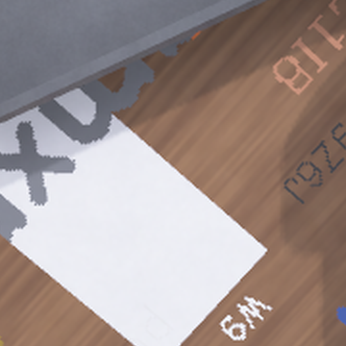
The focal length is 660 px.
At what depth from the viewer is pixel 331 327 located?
0.502ft

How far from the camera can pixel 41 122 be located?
151mm

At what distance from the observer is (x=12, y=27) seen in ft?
0.478

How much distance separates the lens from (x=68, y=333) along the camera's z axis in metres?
0.159

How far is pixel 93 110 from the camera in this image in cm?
15.0
